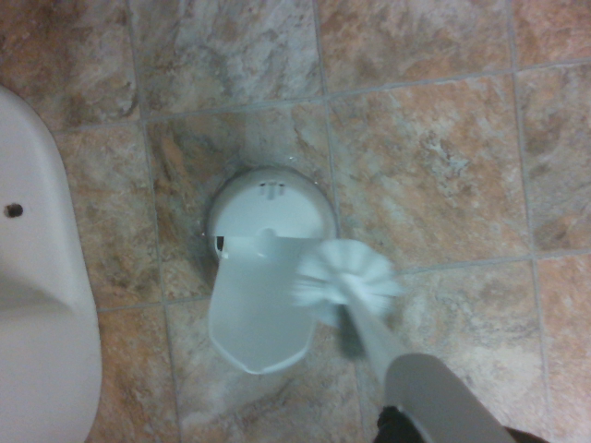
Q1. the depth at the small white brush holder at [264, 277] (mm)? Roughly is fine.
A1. 518 millimetres

